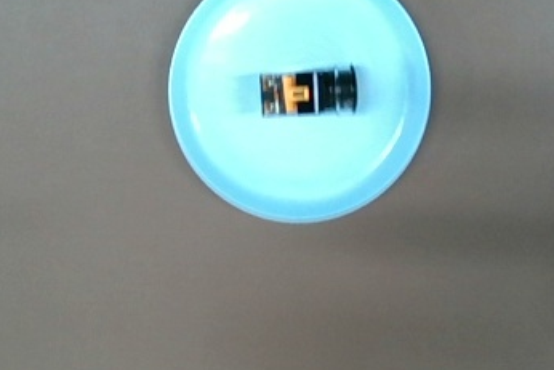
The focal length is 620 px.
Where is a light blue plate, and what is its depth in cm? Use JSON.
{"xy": [289, 15], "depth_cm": 43.9}
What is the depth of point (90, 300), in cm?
50.3
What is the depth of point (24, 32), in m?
0.453
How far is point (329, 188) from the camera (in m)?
0.468
